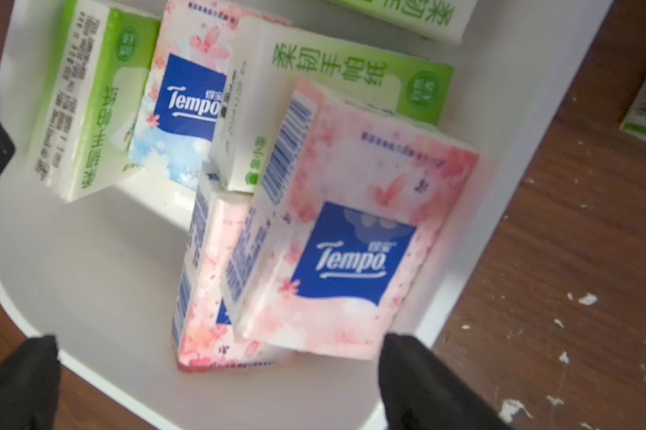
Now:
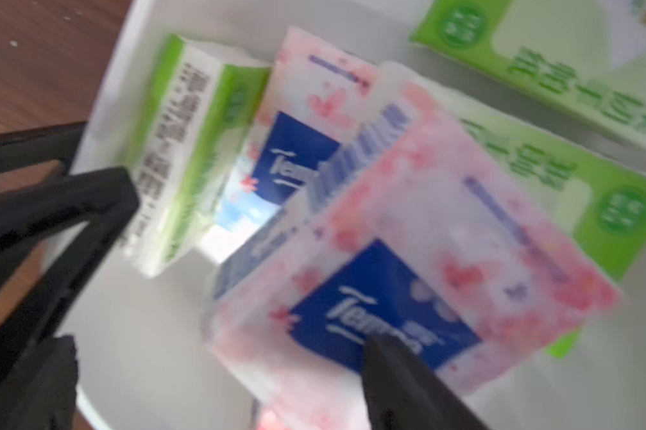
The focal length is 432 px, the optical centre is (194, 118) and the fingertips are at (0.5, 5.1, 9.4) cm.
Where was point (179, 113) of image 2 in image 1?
[79, 55]
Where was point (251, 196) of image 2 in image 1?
[156, 131]
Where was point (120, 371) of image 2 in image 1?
[55, 291]
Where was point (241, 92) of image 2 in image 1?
[131, 34]
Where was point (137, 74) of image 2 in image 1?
[39, 24]
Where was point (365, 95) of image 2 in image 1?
[234, 29]
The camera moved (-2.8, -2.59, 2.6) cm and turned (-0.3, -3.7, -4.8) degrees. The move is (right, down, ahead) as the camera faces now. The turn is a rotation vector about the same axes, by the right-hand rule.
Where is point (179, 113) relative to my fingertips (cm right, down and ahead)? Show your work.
In image 1: (79, 55)
Lens distortion: small
Without the rotation = (79, 55) rotated by (0.3, 3.7, 4.8) degrees = (114, 45)
Shift in y = 45 - 113 = -68 px
Pixels from centre = 45 - 118 = -73 px
Depth = (focal length * move down - pixels from centre * move ahead) / shift = (432 * (-2.59) - (-73) * 2.6) / (-68) = (-1118.88 - (-189.8)) / (-68) = -929.08 / (-68) = 13.7 cm
Right of the camera = (x - centre x) * depth / focal length = (179 - 194) * 13.7 / 432 = -0.5 cm
Down from the camera = (y - centre y) * depth / focal length = (113 - 118) * 13.7 / 432 = -0.2 cm
Offset = (right, down, depth) - fingertips = (-0.5, -0.2, 13.7) - (0.5, 5.1, 9.4) = (-1.0, -5.3, 4.3) cm
Between the fingers? no
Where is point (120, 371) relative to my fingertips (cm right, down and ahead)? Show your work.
In image 1: (55, 291)
Lens distortion: small
Without the rotation = (55, 291) rotated by (0.3, 3.7, 4.8) degrees = (72, 274)
Shift in y = 274 - 371 = -97 px
Pixels from centre = 274 - 118 = 156 px
Depth = (focal length * move down - pixels from centre * move ahead) / shift = (432 * (-2.59) - 156 * 2.6) / (-97) = (-1118.88 - 405.6) / (-97) = -1524.48 / (-97) = 15.7 cm
Right of the camera: about -2.7 cm
Down from the camera: about 8.5 cm
Offset = (right, down, depth) - fingertips = (-2.7, 8.5, 15.7) - (0.5, 5.1, 9.4) = (-3.2, 3.4, 6.3) cm
Between the fingers? no
